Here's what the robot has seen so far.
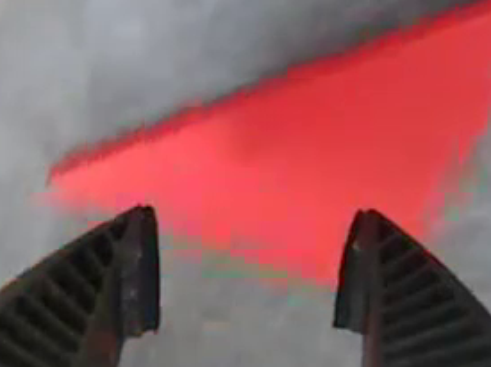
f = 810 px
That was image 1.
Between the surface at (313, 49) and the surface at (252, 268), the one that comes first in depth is the surface at (313, 49).
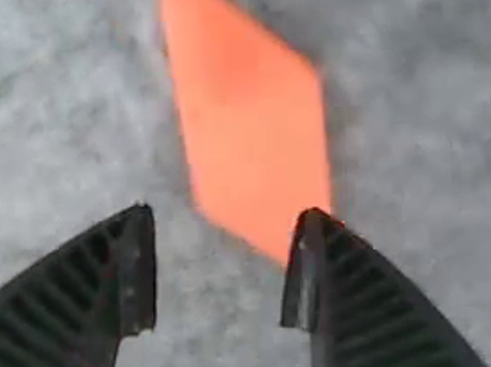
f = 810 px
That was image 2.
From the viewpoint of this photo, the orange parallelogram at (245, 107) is 6 inches away.
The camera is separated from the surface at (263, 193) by 6 inches.
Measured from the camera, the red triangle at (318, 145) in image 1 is 6 inches away.
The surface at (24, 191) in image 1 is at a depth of 6 inches.
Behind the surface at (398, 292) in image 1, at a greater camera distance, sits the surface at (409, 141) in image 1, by 2 inches.
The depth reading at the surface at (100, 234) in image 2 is 5 inches.
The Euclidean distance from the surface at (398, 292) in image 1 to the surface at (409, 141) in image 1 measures 2 inches.
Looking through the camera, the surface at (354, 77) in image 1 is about 6 inches away.
